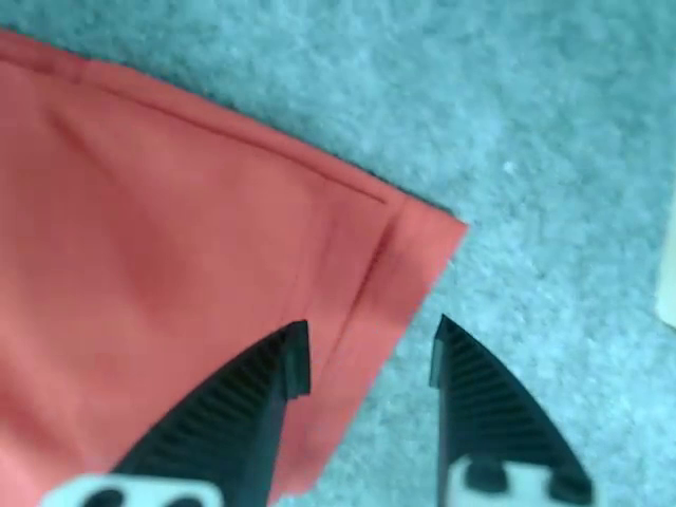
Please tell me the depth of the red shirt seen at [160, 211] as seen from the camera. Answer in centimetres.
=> Approx. 13.0 cm.
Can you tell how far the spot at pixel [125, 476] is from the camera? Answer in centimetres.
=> Approx. 7.7 cm.
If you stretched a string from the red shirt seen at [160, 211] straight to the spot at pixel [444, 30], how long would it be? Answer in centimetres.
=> Approx. 8.5 cm.
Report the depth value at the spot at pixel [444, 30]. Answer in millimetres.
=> Approx. 109 mm.
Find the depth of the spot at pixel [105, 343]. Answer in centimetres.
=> Approx. 14.5 cm.
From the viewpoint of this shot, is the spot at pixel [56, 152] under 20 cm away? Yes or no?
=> Yes.
